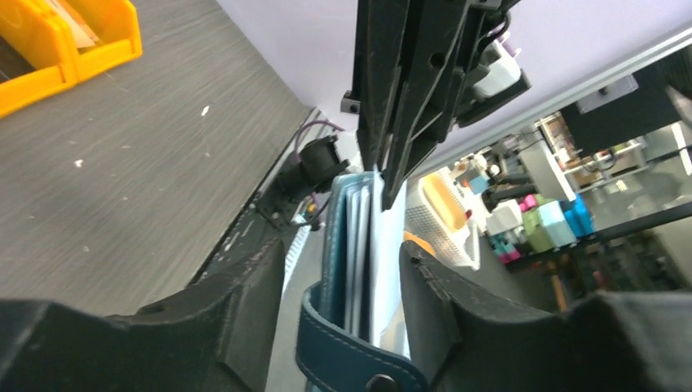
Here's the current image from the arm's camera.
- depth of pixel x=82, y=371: 38 mm
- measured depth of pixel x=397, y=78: 188 mm
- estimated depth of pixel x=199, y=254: 487 mm
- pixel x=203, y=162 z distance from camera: 557 mm
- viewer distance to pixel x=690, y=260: 3955 mm
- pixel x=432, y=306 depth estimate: 85 mm
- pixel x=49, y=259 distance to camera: 353 mm
